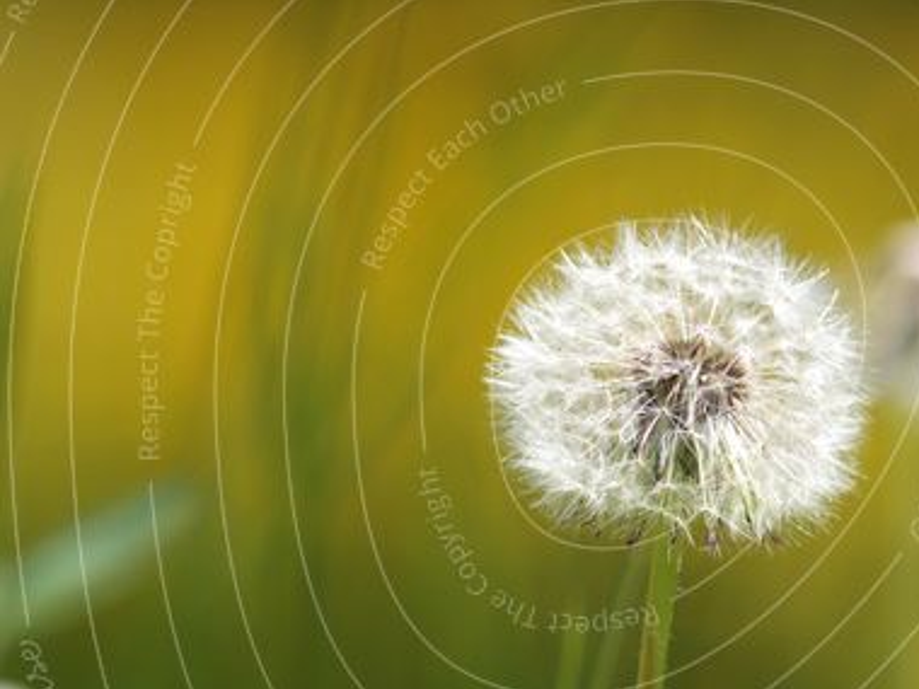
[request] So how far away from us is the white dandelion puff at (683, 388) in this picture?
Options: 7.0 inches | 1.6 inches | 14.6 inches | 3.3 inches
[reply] 14.6 inches
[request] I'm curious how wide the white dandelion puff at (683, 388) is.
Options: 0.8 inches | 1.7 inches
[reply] 1.7 inches
